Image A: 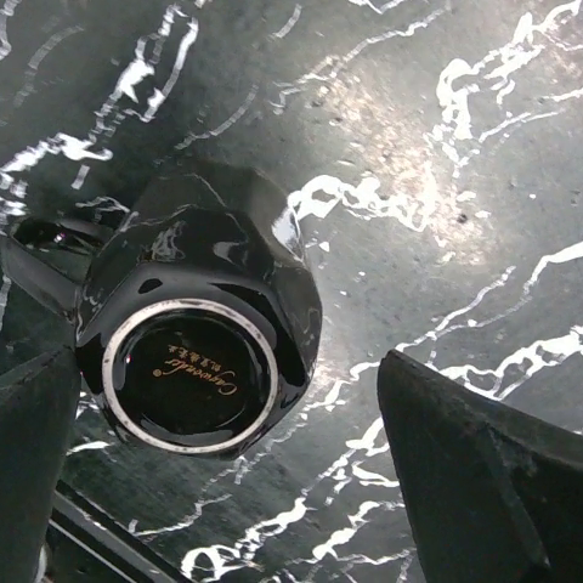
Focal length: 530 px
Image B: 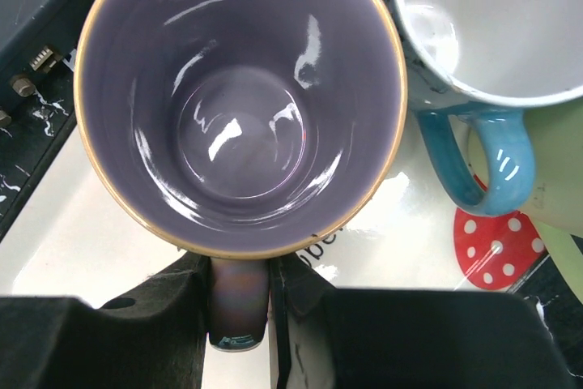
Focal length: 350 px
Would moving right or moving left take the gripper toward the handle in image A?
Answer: left
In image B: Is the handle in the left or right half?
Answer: right
